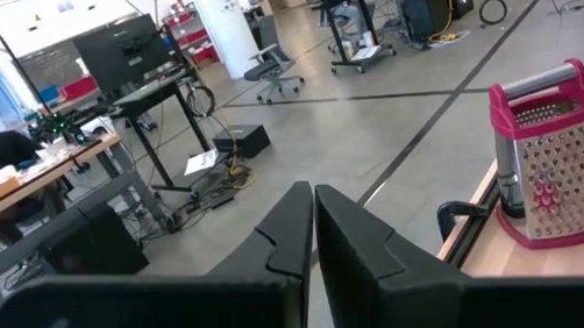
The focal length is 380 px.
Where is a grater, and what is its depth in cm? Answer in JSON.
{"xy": [560, 211], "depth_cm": 51.8}
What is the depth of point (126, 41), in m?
2.906
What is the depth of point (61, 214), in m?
2.483
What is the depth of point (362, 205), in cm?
223.0
